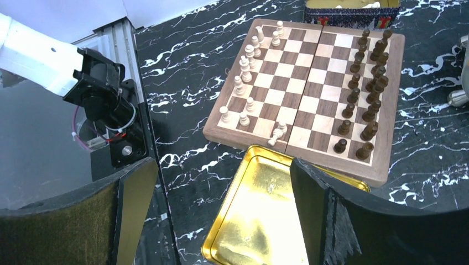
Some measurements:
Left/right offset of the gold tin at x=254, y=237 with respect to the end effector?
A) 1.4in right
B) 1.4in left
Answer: A)
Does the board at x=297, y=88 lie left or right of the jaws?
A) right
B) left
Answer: A)
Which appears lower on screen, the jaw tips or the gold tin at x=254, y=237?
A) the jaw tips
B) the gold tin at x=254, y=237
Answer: B)
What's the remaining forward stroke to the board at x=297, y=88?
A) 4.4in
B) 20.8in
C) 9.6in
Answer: C)
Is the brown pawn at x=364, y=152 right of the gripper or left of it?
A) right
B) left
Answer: A)
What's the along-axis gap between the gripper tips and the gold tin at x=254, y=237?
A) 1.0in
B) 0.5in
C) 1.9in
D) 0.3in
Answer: A)
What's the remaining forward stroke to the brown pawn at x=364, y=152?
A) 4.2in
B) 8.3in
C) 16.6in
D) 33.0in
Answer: A)
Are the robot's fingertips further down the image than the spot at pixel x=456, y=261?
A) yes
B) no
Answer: B)
